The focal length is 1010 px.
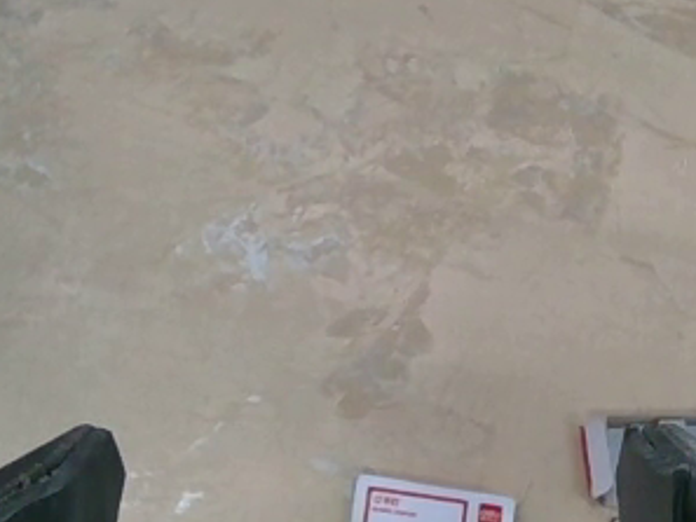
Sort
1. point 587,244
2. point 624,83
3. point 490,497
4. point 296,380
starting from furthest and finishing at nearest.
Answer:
point 624,83 → point 587,244 → point 296,380 → point 490,497

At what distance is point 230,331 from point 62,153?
4.71 inches

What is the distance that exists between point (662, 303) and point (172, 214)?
9.45 inches

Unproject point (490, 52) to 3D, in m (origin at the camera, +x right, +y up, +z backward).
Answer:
(0.077, 0.111, -0.535)

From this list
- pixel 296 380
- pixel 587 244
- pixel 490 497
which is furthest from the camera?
pixel 587 244

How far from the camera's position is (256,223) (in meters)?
0.48

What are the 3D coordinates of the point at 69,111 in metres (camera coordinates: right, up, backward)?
(-0.133, 0.072, -0.499)

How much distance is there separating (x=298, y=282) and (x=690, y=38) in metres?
0.27

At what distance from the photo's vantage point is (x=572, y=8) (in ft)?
1.81

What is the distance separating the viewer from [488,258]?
48.7cm

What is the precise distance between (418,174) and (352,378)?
0.363 feet

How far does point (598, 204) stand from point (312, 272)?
15.0 cm

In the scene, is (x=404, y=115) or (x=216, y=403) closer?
(x=216, y=403)

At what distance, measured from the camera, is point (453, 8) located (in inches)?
21.44

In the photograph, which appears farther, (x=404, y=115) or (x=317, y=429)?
(x=404, y=115)

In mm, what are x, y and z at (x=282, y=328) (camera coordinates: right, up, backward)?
(-29, -31, -464)

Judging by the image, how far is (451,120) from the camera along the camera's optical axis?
51.6 centimetres

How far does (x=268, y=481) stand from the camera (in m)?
0.44

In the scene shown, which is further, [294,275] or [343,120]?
[343,120]

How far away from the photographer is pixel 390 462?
1.453ft

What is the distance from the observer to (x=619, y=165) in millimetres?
515

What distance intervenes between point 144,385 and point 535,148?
0.23m

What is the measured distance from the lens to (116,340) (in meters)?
0.46
